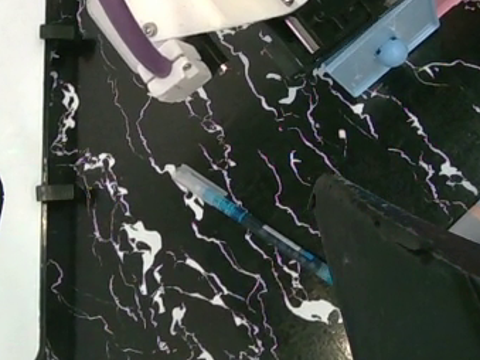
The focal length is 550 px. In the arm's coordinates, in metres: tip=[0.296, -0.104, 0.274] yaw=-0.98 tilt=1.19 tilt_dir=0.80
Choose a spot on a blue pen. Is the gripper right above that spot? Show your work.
Blue pen: at (186, 177)
Spot straight below the gripper: (337, 234)
Offset right in the picture ≈ -0.111 m
Offset up in the picture ≈ 0.045 m
Picture right, in the arm's axes = (cos(yaw), sin(yaw)) = (cos(-0.98), sin(-0.98)) = (0.557, -0.830)
Picture up, in the arm's axes = (-sin(yaw), cos(yaw)) = (0.830, 0.557)
Move = offset right · picture right + offset up · picture up = -0.111 · (0.557, -0.830) + 0.045 · (0.830, 0.557) = (-0.024, 0.117) m
Target = tip + move = (0.296, -0.104) + (-0.024, 0.117) = (0.272, 0.013) m
Length of the move = √((-0.024)² + 0.117²) = 0.119 m
Lined up (within 0.02 m)? 0.119 ≥ 0.02, so no
